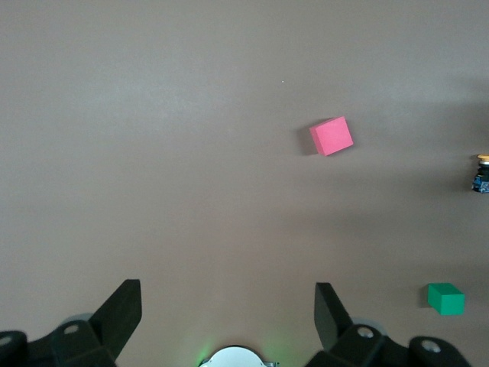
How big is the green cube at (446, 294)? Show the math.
True span ≈ 6.8 cm
Opposite edges: (446, 283), (446, 314)
Apparent span = 314 − 283 = 31 px
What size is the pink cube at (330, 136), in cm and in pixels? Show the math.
True span ≈ 6.6 cm
Opposite edges: (315, 142), (348, 130)
Apparent span = √((348 − 315)² + (142 − 130)²) = 35 px
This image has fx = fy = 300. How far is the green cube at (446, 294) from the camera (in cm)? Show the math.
Distance = focal length × true span / apparent span = 300 × 6.8 / 31 = 65.8 cm
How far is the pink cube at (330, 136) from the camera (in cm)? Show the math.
Distance = focal length × true span / apparent span = 300 × 6.6 / 35 = 56.6 cm
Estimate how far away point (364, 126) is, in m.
0.625
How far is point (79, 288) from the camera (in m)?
0.711
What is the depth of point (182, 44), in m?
0.603
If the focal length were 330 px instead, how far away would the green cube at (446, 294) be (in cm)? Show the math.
Distance = focal length × true span / apparent span = 330 × 6.8 / 31 = 72.4 cm
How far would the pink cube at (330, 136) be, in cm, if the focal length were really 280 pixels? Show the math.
Distance = focal length × true span / apparent span = 280 × 6.6 / 35 = 52.8 cm
